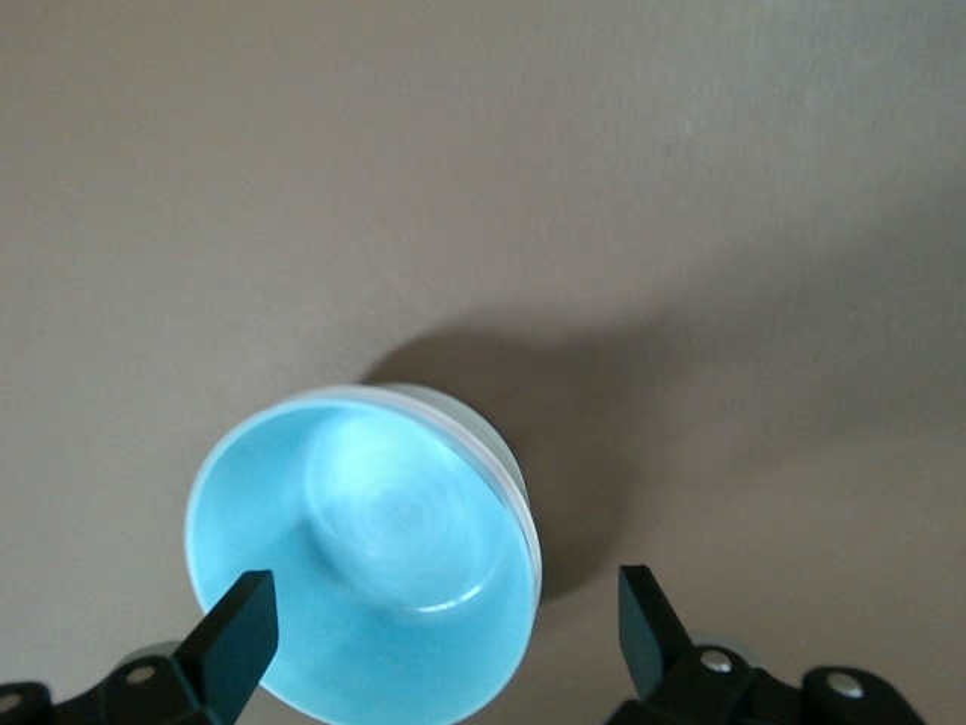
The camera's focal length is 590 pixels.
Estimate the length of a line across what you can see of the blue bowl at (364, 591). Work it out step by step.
Actual size ≈ 11.6 cm
Opposite edges: (186, 555), (538, 555)
Size in the image = 538 − 186 = 352 px
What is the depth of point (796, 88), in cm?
17.7
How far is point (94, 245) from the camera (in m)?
0.238
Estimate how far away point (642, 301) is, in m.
0.199
